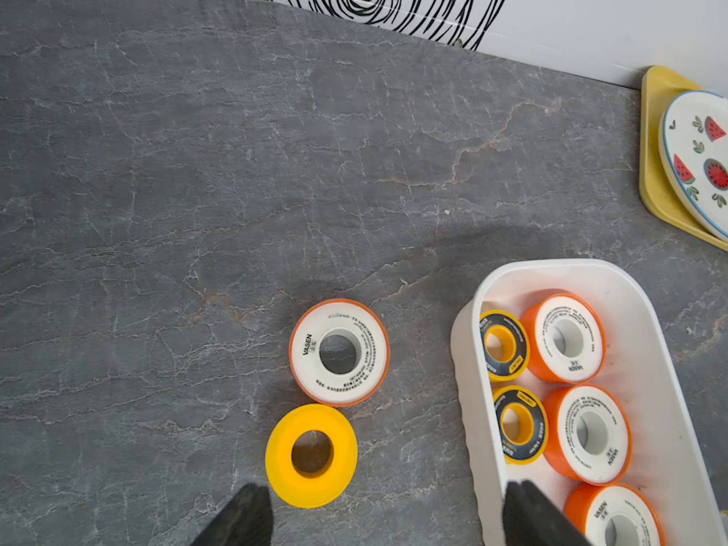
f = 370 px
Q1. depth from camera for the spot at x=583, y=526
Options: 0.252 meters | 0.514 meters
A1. 0.252 meters

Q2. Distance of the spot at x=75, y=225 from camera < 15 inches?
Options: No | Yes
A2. Yes

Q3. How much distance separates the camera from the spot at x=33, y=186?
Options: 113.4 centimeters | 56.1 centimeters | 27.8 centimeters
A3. 27.8 centimeters

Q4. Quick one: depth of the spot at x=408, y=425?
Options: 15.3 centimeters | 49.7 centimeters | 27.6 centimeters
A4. 27.6 centimeters

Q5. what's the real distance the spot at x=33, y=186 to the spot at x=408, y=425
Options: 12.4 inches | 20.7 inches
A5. 12.4 inches

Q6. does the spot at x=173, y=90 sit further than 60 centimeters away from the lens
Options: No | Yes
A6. No

